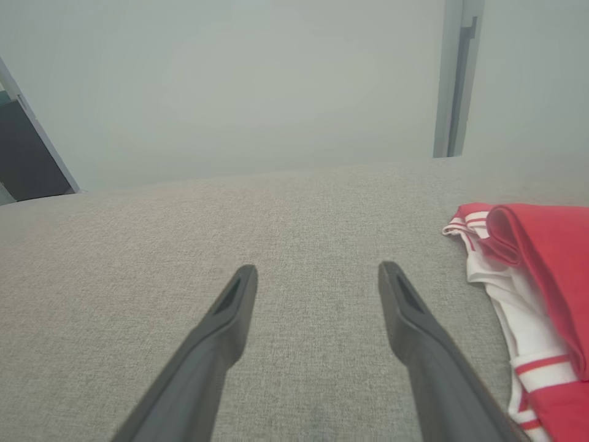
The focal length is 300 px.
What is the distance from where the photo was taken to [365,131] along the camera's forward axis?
27.20 inches

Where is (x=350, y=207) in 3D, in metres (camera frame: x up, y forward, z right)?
(0.014, 0.304, 0.057)

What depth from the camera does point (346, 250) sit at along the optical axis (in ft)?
0.799

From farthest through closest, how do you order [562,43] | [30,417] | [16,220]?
1. [562,43]
2. [16,220]
3. [30,417]

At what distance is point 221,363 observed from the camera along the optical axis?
2.90 inches

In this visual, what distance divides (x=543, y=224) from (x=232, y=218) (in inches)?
10.22

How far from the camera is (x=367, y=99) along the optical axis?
0.654 meters

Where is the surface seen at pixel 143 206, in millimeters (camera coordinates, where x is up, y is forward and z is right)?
(17, 390, -187)

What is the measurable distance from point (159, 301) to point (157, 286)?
19 millimetres

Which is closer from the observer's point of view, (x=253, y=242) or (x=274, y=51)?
(x=253, y=242)

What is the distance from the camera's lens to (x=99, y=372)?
0.189m

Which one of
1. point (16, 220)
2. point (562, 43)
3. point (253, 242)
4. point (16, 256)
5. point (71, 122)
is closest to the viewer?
point (253, 242)

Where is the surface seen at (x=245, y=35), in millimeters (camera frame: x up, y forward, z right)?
(364, 630, -95)

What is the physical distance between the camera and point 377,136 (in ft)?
2.272

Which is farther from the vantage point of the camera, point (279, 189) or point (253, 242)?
point (279, 189)

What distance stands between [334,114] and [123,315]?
59.0 centimetres

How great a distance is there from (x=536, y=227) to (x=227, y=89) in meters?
0.669

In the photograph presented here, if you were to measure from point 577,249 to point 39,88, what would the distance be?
1031mm

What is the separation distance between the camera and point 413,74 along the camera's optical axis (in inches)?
24.18

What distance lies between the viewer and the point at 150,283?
251 millimetres

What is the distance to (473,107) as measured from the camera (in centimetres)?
62.6

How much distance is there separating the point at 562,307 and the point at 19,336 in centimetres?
35.5
